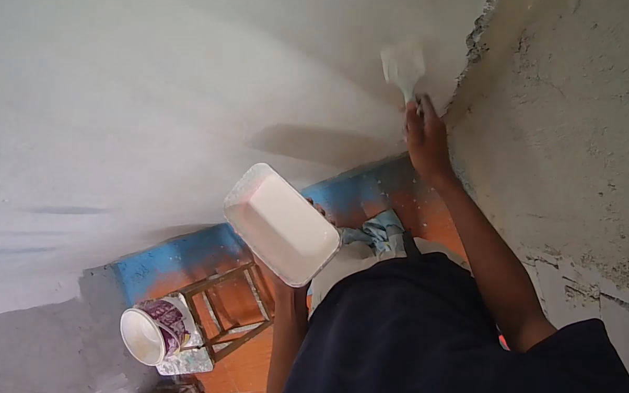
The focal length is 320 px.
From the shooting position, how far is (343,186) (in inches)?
60.85

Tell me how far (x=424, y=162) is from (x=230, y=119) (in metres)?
0.324

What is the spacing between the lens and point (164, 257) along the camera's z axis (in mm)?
1873

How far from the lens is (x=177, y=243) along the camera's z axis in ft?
5.995

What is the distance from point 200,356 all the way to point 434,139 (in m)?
1.022

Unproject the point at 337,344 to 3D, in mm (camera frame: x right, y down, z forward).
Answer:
(25, 179, 358)

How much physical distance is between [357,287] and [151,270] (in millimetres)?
1806

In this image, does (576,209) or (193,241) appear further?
(193,241)

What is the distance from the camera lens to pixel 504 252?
402mm

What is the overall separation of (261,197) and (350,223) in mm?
1007

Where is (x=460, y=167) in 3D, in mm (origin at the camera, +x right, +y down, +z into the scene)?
(667, -129, 1360)

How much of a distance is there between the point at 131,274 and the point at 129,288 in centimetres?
10.3

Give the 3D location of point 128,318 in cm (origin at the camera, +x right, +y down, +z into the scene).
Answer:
(-60.7, 39.3, 86.1)

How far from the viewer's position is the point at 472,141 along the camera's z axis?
3.569 feet

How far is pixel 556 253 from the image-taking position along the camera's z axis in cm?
71.4

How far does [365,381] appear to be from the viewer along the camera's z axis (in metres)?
0.264

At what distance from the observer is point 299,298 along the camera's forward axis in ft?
1.706

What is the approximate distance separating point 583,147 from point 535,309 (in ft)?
1.089

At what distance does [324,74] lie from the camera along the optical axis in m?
0.457
